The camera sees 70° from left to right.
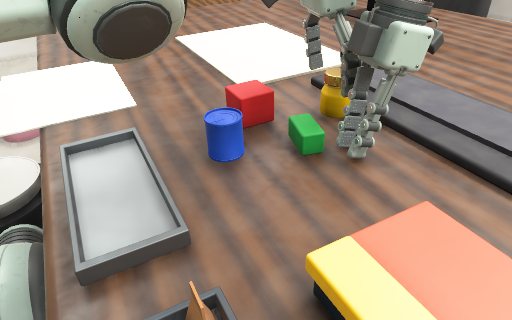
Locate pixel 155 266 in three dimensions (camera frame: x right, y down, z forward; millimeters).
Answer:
(-100, 106, 359)

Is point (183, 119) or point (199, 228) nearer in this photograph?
point (199, 228)

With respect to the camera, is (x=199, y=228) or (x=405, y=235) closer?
(x=405, y=235)

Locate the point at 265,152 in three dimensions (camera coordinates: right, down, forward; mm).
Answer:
(14, -11, 528)

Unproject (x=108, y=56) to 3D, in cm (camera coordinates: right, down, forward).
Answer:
(-10.1, -7.1, 24.9)

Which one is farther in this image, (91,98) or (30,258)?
(91,98)

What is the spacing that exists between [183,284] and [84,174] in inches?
9.33

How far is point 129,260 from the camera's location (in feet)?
1.16

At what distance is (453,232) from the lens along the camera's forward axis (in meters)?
0.29

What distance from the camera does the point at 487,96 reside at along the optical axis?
66.0 cm

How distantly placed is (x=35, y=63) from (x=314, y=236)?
3.84m

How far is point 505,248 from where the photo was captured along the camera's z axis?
36.2cm

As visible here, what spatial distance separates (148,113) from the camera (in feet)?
2.14

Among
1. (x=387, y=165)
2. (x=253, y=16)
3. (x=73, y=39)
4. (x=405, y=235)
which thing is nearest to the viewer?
(x=73, y=39)

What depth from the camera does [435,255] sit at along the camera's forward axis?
0.27 m

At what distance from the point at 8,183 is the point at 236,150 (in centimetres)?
83.3

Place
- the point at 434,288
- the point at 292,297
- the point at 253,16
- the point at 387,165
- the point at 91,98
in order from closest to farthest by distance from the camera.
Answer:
the point at 434,288 < the point at 292,297 < the point at 387,165 < the point at 91,98 < the point at 253,16

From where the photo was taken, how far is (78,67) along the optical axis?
87.2cm

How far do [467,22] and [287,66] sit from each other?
682 mm

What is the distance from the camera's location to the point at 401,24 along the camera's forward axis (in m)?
0.39

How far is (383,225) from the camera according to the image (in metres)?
0.30

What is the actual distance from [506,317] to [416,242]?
2.85 inches

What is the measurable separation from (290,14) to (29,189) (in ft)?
3.28
